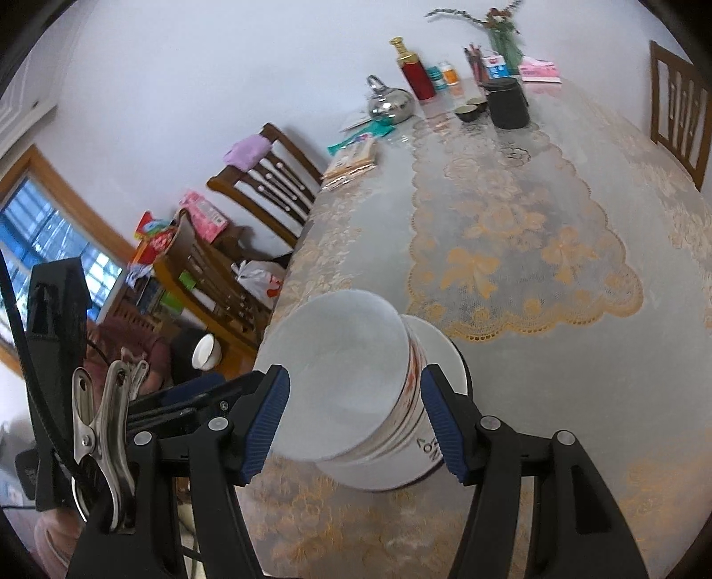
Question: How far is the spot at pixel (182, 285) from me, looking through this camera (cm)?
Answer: 60.6 cm

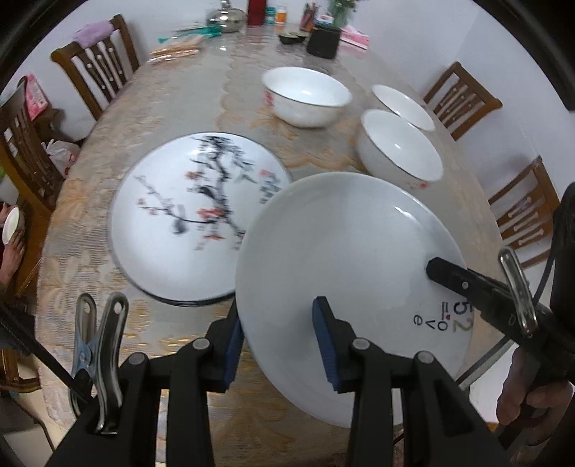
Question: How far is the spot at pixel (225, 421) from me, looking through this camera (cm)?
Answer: 14.8 cm

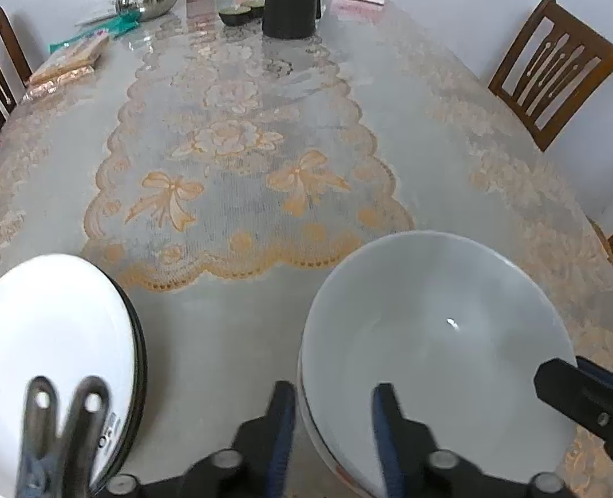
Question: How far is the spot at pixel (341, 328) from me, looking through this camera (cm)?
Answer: 13.5 cm

